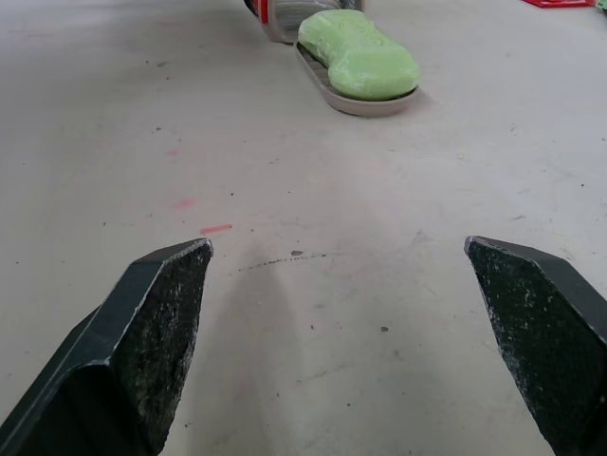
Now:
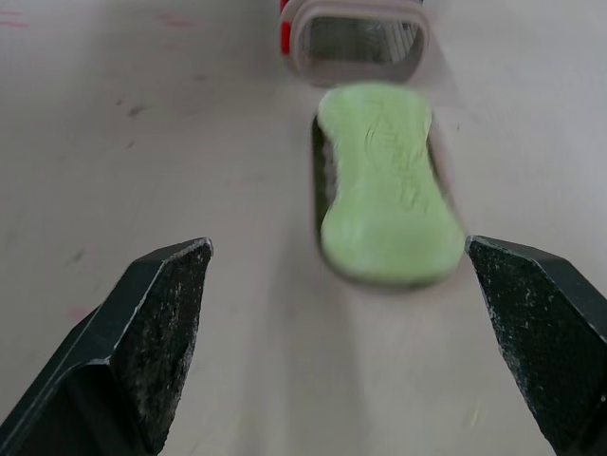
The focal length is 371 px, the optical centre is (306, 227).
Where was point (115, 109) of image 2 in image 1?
[145, 65]
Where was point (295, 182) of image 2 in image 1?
[299, 87]
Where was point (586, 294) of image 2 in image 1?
on the gripper
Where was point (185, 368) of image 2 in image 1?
on the gripper
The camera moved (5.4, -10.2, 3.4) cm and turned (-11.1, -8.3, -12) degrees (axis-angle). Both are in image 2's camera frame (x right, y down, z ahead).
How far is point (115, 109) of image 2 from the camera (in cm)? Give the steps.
Same point in image 1: (145, 65)
Lens distortion: small
With the camera's turn undone = (145, 65) rotated by (11.1, 8.3, 12) degrees = (237, -47)
Parallax in y = -47 - 109 = -156 px
Pixels from centre = -47 - 227 = -274 px
Depth = (focal length * move down - pixels from centre * move ahead) / parallax = (371 * (-10.2) - (-274) * 3.4) / (-156) = (-3784.2 - (-931.6)) / (-156) = -2852.6 / (-156) = 18.3 cm
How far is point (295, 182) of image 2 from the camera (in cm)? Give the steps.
Same point in image 1: (299, 87)
Lens distortion: small
With the camera's turn undone = (299, 87) rotated by (11.1, 8.3, 12) degrees = (396, 3)
Parallax in y = 3 - 182 = -179 px
Pixels from centre = 3 - 227 = -224 px
Depth = (focal length * move down - pixels from centre * move ahead) / parallax = (371 * (-10.2) - (-224) * 3.4) / (-179) = (-3784.2 - (-761.6)) / (-179) = -3022.6 / (-179) = 16.9 cm
